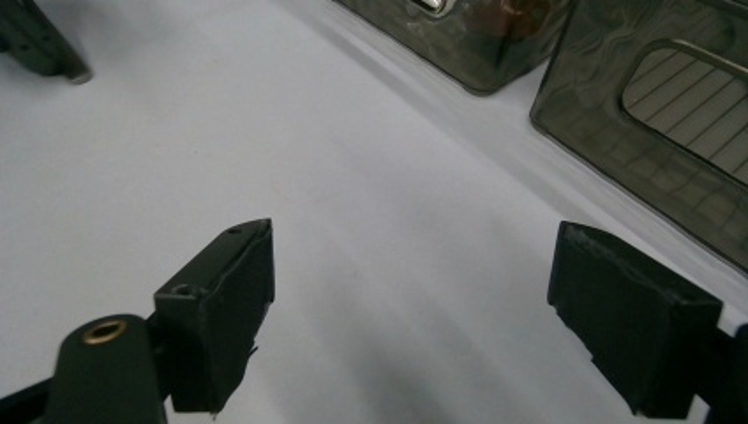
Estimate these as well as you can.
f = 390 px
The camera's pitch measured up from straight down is 34 degrees.
